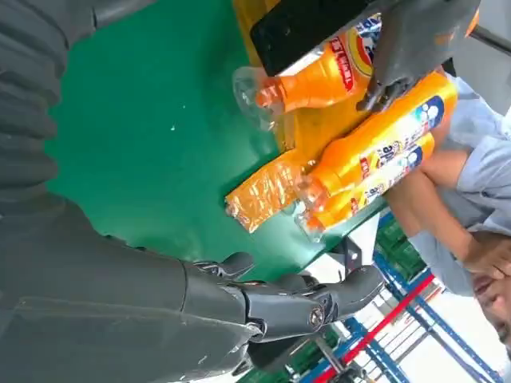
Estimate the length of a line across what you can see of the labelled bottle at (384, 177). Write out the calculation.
Actual span: about 27.3 cm
Edges: (305, 230), (434, 145)
Span in the image = sqrt((434 - 305)^2 + (230 - 145)^2) = 154 px
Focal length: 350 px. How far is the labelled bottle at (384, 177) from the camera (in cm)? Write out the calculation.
Depth = focal length * actual span / span in the image = 350 * 27.3 / 154 = 62.0 cm
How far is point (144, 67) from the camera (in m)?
0.286
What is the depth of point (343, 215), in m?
0.589
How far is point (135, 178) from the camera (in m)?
0.358
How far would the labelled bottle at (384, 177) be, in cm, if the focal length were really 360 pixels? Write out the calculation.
Depth = focal length * actual span / span in the image = 360 * 27.3 / 154 = 63.8 cm
